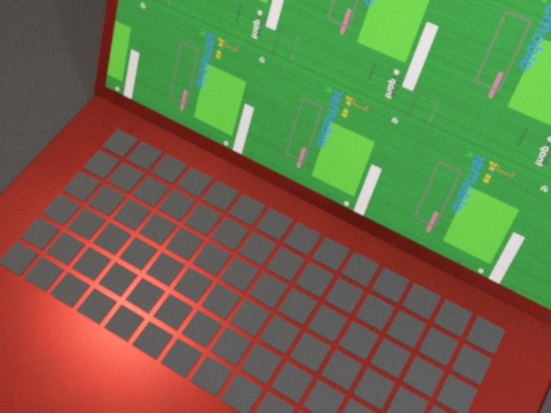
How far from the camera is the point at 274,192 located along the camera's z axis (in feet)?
1.421

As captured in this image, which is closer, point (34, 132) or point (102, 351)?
point (102, 351)

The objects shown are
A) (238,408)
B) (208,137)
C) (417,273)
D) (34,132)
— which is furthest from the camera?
(34,132)

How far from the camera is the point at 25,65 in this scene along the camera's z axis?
502 mm

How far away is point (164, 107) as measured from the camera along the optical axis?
0.451m

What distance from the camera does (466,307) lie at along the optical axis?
15.51 inches

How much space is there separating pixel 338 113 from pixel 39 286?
0.193 metres

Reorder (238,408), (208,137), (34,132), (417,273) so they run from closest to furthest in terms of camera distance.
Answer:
1. (238,408)
2. (417,273)
3. (208,137)
4. (34,132)

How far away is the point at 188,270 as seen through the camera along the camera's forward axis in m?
0.405

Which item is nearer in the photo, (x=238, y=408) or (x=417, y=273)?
(x=238, y=408)

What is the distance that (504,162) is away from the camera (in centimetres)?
36.5

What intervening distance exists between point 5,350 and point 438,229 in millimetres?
244

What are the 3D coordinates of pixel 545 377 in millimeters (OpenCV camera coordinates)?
(141, 89, 374)

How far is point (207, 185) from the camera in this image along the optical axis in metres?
0.435

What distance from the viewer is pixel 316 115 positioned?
0.404 metres

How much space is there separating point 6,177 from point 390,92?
24.7cm

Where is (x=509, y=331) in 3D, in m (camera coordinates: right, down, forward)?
(0.126, 0.068, 0.387)

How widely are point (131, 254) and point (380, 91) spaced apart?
16.7cm

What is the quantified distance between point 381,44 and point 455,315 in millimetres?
151

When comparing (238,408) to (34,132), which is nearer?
(238,408)

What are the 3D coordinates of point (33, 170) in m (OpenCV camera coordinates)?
(-0.150, -0.022, 0.442)

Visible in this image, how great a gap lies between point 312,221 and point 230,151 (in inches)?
2.68

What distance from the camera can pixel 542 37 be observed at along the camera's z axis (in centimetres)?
33.5
